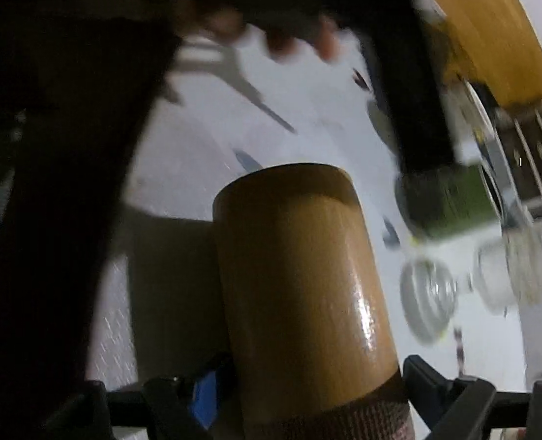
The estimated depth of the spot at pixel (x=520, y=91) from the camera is 118.6 cm.
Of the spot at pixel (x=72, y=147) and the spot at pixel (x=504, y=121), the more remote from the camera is the spot at pixel (x=504, y=121).
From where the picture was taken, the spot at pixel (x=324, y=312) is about 12.6 cm away.
